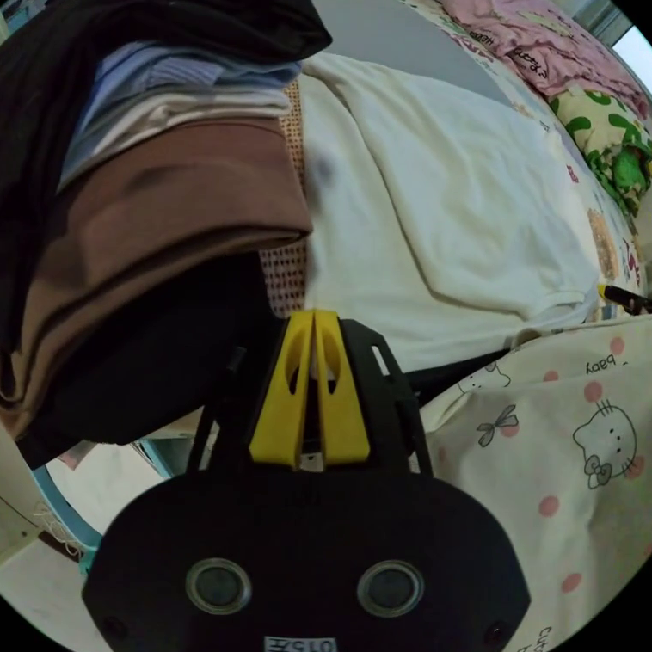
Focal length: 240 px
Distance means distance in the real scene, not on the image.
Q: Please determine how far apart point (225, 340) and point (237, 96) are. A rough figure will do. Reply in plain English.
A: Around 14 cm, point to point.
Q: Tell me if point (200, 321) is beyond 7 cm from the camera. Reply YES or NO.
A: YES.
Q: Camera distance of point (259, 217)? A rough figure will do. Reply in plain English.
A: About 11 cm from the camera.
